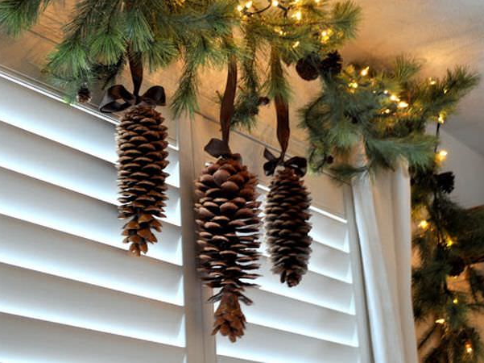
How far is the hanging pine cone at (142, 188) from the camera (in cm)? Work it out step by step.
Endpoints: (142, 103), (142, 255)
Physical size ≈ 28.4 cm
Size in pixels = 255 - 103 = 152 px
Focal length ≈ 920 px
Depth = focal length × physical size / size in pixels = 920 × 28.4 / 152 = 171.9 cm
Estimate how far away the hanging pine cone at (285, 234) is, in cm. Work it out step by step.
Endpoints: (286, 167), (290, 287)
Physical size ≈ 26.6 cm
Size in pixels = √((290 - 286)² + (287 - 167)²) = 120 px
Depth = focal length × physical size / size in pixels = 920 × 26.6 / 120 = 203.9 cm
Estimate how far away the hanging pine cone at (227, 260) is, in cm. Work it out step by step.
Endpoints: (224, 157), (233, 342)
Physical size ≈ 37.3 cm
Size in pixels = √((233 - 224)² + (342 - 157)²) = 185 px
Depth = focal length × physical size / size in pixels = 920 × 37.3 / 185 = 185.5 cm
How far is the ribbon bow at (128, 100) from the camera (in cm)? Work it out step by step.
Endpoints: (103, 100), (166, 100)
Physical size ≈ 12.3 cm
Size in pixels = 166 - 103 = 63 px
Depth = focal length × physical size / size in pixels = 920 × 12.3 / 63 = 179.6 cm
